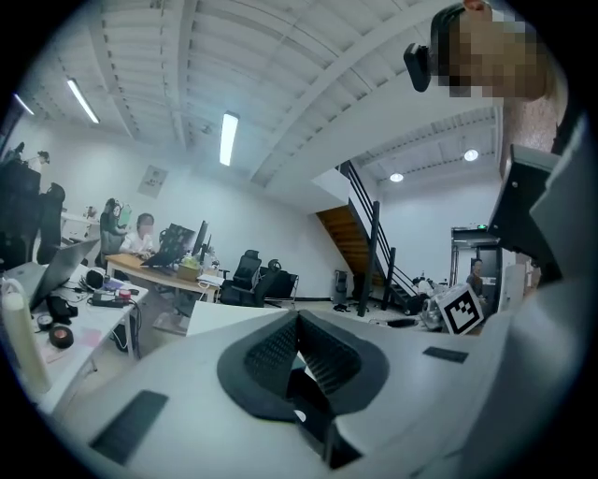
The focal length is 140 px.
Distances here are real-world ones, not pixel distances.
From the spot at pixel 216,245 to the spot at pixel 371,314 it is 17.8 feet.
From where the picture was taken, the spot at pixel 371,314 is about 14.4 feet away.
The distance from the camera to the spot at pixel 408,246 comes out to 18.7 feet.
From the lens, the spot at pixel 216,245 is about 10.8 feet away.
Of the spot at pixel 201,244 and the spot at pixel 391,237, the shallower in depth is the spot at pixel 201,244.
